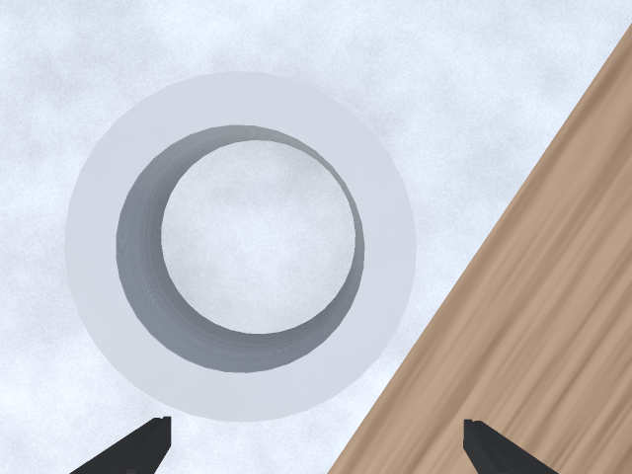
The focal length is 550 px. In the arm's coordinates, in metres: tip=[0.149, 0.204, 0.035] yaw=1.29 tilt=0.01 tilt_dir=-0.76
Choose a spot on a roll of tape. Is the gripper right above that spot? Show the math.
Roll of tape: at (144, 290)
Spot straight below the gripper: (318, 366)
Offset right in the image ~ -0.059 m
Offset up in the image ~ 0.035 m
Image right, in the arm's axes = (cos(yaw), sin(yaw)) = (cos(1.29), sin(1.29)) = (0.277, 0.961)
Image up, in the arm's axes = (-sin(yaw), cos(yaw)) = (-0.961, 0.277)
Move = offset right * image right + offset up * image up = -0.059 * (0.277, 0.961) + 0.035 * (-0.961, 0.277) = (-0.050, -0.047) m
Goal = tip + move = (0.149, 0.204) + (-0.050, -0.047) = (0.099, 0.157) m
Length of the move = sqrt((-0.050)**2 + (-0.047)**2) = 0.069 m
Lined up (within 0.02 m)? 0.069 >= 0.02, so no
